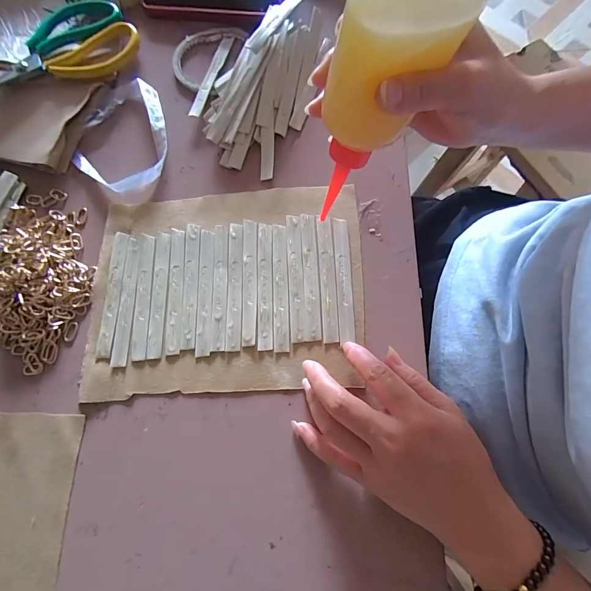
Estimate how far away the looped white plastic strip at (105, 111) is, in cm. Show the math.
Opposite edges: (155, 90), (87, 175)
Real span: about 11.1 cm
Span in pixels = sqrt((155 - 87)^2 + (175 - 90)^2) = 109 px
Focal length: about 340 px
Distance = focal length * real span / span in pixels = 340 * 11.1 / 109 = 34.6 cm
